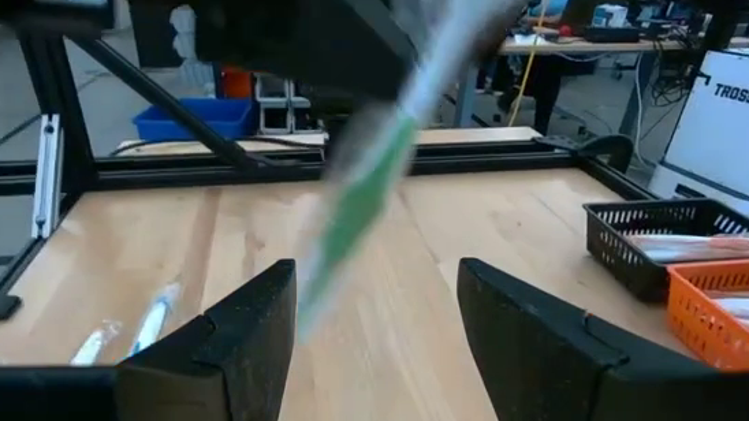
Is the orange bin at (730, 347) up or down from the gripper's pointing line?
down
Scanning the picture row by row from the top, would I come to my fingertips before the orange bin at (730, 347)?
yes
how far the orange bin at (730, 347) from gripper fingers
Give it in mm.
361 mm
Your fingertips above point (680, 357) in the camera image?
yes
